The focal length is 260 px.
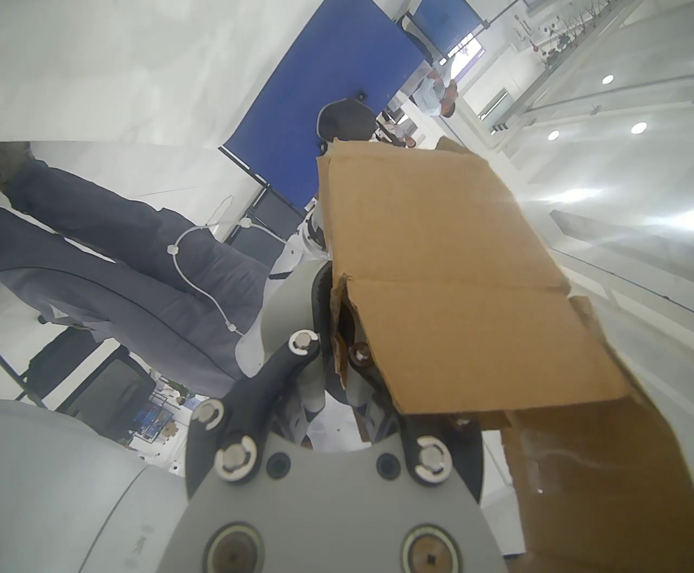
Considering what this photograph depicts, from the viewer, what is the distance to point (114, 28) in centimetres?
16.2

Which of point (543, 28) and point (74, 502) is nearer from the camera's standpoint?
point (74, 502)

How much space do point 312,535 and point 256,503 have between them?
0.013 m

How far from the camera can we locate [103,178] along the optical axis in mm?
1149

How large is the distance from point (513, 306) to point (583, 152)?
675.4 cm

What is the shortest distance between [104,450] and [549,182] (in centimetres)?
707.2

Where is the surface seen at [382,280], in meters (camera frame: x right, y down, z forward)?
(0.016, -0.002, 0.093)

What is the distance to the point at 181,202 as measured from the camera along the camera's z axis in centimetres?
211.4

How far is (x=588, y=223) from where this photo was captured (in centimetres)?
450.7

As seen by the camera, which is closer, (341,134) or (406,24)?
(341,134)

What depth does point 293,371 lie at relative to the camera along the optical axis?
0.082 metres

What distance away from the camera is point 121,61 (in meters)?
0.188

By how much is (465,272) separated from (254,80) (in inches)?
19.26

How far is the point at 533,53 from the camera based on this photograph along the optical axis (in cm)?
465.8

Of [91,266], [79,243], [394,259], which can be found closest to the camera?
[394,259]

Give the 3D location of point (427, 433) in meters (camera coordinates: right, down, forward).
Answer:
(0.024, 0.039, 0.067)

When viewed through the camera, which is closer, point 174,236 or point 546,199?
point 174,236

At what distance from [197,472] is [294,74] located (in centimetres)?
59.4

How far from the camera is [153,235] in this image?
2.432 ft

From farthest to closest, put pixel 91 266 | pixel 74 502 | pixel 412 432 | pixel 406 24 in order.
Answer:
pixel 406 24 > pixel 91 266 > pixel 74 502 > pixel 412 432

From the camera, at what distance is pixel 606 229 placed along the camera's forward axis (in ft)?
13.806

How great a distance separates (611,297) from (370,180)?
239.24 inches

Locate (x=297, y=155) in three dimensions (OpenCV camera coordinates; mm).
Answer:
(-83, -277, 547)
